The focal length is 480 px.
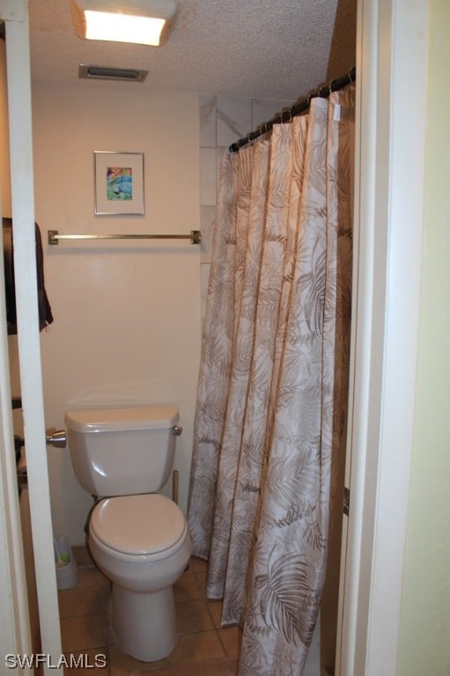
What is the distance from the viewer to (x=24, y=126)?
33.0 inches

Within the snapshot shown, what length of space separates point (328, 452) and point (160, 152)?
1.57 meters

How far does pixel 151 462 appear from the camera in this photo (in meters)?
2.16

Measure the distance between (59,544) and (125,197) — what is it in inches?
63.6

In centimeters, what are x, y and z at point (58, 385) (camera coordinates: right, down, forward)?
(-78, 22, 225)

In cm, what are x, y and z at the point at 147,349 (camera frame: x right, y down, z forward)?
(-37, 5, 233)

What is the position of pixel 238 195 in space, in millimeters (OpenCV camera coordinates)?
(57, -613, 2078)

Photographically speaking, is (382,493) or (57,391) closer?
(382,493)

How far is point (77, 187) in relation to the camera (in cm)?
217

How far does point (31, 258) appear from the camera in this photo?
873 mm

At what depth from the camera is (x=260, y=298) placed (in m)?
1.76

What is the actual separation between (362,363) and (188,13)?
126 centimetres

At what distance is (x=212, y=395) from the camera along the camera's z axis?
2285 mm

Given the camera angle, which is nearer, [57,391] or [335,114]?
[335,114]

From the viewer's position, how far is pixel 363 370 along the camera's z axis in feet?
3.08

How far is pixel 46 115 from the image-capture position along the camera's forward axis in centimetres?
212

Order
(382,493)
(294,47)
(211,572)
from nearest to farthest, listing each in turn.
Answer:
1. (382,493)
2. (294,47)
3. (211,572)

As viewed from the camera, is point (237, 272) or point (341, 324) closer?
point (341, 324)

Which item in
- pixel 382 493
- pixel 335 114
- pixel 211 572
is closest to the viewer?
pixel 382 493

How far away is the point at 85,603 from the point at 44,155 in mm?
1971

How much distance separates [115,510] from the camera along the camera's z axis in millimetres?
1964

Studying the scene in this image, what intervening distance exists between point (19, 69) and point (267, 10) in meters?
1.00

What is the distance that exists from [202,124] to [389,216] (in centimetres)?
165
